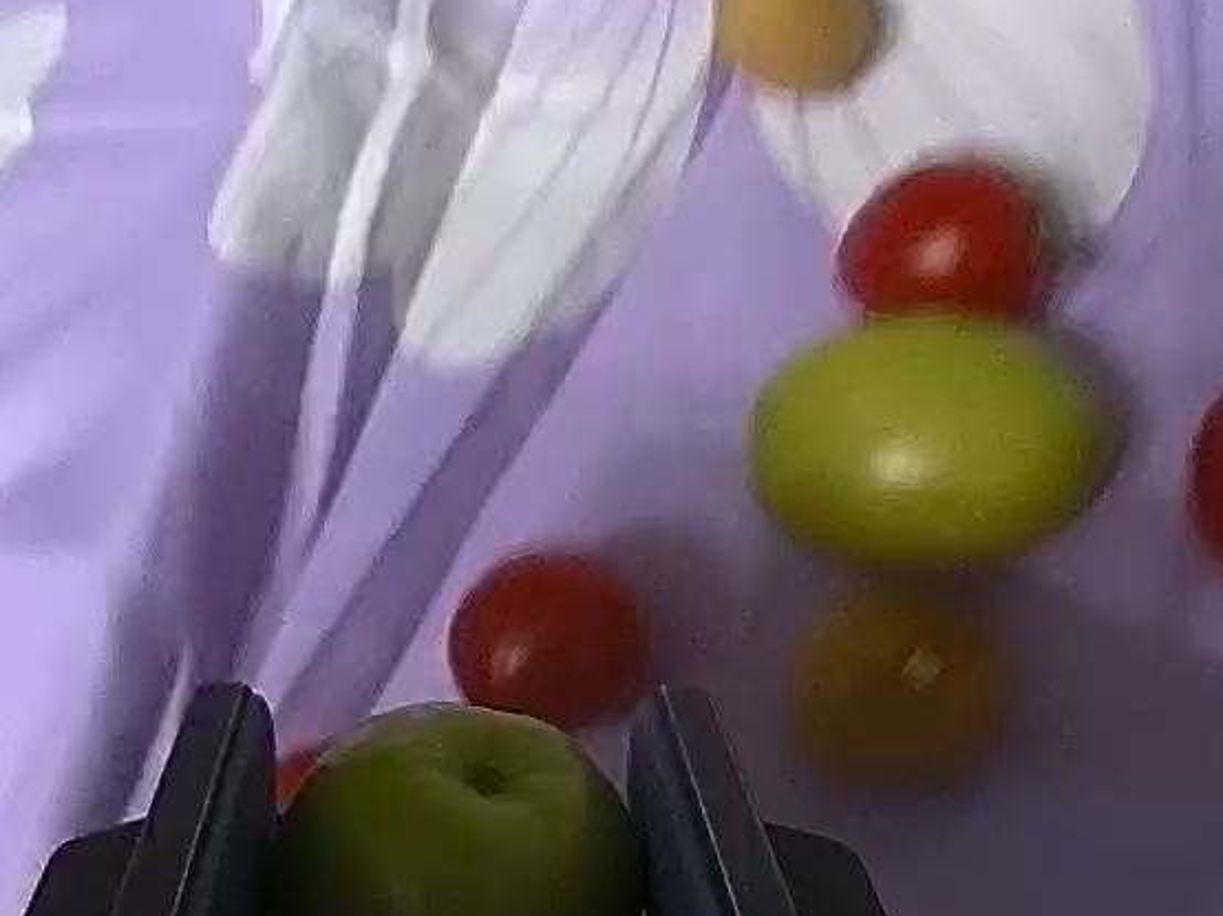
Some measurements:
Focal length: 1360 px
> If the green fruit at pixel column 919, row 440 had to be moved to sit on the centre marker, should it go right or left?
left
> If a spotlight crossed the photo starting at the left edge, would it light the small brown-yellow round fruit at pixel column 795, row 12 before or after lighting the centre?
after
